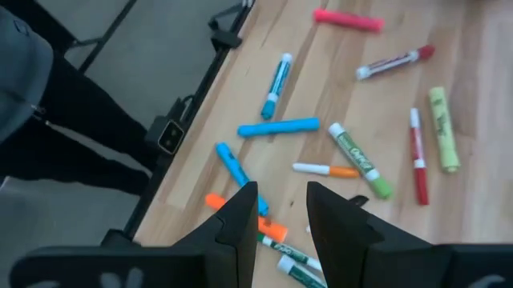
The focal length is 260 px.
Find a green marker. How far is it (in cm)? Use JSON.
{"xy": [378, 183], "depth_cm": 32.8}
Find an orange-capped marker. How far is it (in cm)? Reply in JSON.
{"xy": [342, 172], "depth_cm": 34.9}
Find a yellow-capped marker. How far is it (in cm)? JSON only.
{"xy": [450, 160], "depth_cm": 32.5}
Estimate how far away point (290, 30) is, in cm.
47.3
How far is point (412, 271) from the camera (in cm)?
4.4
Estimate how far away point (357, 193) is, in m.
0.34
